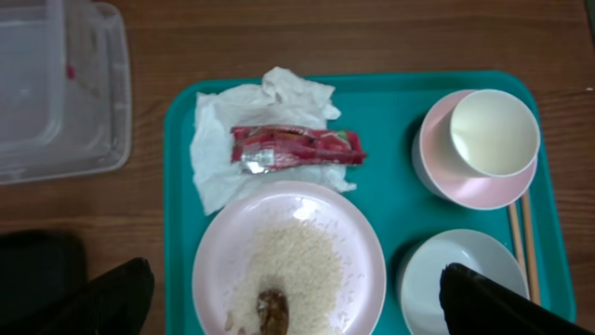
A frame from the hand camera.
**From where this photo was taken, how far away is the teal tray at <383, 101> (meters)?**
I'd estimate 0.345 meters.

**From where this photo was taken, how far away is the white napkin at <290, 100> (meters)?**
I'd estimate 0.308 meters.

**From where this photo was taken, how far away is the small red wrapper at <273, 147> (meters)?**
I'd estimate 0.292 meters.

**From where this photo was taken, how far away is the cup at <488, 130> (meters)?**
I'd estimate 0.252 meters.

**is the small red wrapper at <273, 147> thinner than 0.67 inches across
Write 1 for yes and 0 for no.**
0

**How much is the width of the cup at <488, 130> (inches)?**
3.2 inches, roughly.

